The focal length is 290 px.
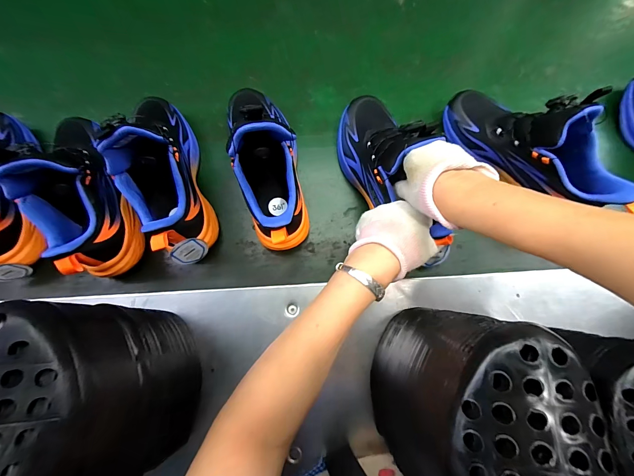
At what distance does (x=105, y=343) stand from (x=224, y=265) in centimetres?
20.7

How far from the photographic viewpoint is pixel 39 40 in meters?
0.503

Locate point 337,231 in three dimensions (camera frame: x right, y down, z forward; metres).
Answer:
(0.031, -0.010, 0.445)

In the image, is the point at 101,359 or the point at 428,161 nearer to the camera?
the point at 101,359

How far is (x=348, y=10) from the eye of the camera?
0.542 meters

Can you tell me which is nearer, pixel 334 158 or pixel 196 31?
pixel 334 158

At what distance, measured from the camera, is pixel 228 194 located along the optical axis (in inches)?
17.71

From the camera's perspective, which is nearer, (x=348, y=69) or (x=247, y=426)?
(x=247, y=426)

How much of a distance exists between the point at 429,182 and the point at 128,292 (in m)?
0.431

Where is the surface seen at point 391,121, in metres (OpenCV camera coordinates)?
(0.109, -0.171, 0.428)

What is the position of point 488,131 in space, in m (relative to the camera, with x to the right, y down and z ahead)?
(0.238, -0.148, 0.406)

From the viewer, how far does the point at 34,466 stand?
185mm

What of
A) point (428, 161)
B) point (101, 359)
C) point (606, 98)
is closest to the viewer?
point (101, 359)

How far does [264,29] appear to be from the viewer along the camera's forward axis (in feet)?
1.735

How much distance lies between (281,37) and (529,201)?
49.6 centimetres

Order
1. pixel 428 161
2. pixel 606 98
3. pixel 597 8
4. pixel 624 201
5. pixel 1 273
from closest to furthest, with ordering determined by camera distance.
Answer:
pixel 428 161 → pixel 624 201 → pixel 1 273 → pixel 606 98 → pixel 597 8

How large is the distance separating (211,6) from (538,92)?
588 mm

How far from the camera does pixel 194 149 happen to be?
1.495ft

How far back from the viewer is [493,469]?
0.158 m

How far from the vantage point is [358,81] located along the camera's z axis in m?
0.502

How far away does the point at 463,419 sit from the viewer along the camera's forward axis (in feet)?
0.566

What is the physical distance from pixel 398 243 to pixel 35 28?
0.708 m

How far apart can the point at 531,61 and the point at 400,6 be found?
254 millimetres
